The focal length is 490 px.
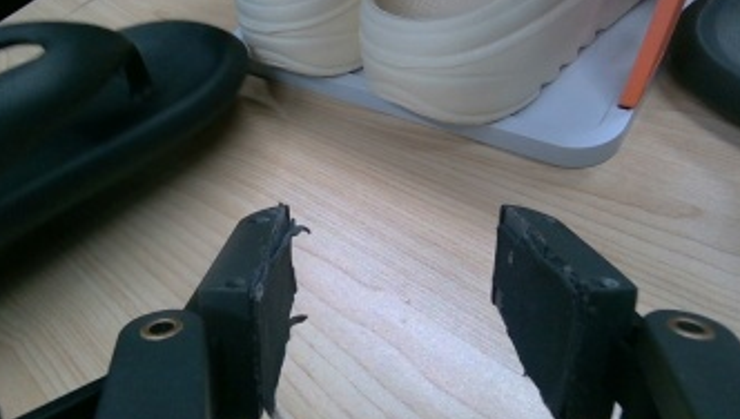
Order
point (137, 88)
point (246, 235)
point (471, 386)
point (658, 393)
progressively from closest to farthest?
point (658, 393)
point (246, 235)
point (471, 386)
point (137, 88)

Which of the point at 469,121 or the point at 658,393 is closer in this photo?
the point at 658,393

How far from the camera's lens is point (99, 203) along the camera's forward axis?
26.2cm

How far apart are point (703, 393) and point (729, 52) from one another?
208 mm

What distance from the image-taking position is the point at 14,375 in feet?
0.68

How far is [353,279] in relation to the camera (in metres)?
0.20

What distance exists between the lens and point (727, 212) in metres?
0.19

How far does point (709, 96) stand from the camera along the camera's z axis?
0.695ft

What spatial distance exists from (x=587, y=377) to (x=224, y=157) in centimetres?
22.8

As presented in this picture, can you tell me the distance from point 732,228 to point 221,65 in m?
0.24

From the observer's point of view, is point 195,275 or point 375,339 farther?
point 195,275

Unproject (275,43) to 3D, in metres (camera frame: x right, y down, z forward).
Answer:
(-0.049, -0.086, 0.249)

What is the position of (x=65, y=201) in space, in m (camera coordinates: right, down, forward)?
(-0.133, -0.003, 0.206)

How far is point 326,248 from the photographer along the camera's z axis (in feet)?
0.70

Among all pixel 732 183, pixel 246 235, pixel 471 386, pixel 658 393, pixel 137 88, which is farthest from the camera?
pixel 137 88

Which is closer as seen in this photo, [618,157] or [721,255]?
[721,255]

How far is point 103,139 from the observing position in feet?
0.70

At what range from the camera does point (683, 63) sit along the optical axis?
220mm

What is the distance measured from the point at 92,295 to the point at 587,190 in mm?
230

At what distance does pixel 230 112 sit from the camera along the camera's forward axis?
287mm

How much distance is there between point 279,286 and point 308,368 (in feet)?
0.36

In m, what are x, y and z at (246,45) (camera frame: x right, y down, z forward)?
(-0.070, -0.092, 0.272)

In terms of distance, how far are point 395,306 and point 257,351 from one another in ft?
0.41
